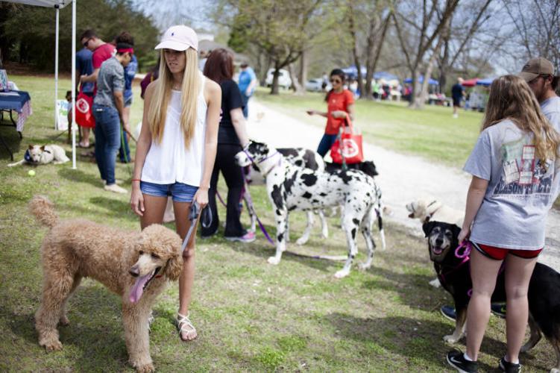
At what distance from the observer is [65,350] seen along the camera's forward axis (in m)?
3.13

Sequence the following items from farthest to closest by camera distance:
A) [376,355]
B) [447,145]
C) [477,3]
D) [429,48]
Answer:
[429,48], [447,145], [477,3], [376,355]

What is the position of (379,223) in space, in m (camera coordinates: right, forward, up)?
(1.25, 5.57, -0.46)

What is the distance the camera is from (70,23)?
7.07 metres

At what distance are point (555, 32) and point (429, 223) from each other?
13.9 feet

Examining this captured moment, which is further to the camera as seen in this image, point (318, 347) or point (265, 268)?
point (265, 268)

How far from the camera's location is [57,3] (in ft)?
19.7

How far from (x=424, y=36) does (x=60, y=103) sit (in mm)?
27469

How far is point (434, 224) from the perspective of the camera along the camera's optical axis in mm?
4094

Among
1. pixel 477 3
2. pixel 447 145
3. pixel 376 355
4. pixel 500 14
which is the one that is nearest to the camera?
pixel 376 355

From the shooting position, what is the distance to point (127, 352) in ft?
10.4

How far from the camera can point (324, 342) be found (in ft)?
12.2

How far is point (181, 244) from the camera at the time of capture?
9.41 feet

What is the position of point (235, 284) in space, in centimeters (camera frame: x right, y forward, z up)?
(-46, 462, -101)

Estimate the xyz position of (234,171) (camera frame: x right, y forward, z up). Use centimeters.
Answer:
(-57, 562, 19)

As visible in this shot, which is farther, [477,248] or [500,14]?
[500,14]

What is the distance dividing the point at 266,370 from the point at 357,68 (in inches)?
1463

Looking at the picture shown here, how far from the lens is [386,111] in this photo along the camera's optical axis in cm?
2922

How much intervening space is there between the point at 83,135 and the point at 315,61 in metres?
57.5

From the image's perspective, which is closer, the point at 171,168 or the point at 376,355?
the point at 171,168

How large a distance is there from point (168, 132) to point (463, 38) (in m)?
29.1

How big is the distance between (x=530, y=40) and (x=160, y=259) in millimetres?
6732

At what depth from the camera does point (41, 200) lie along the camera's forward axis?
10.3ft
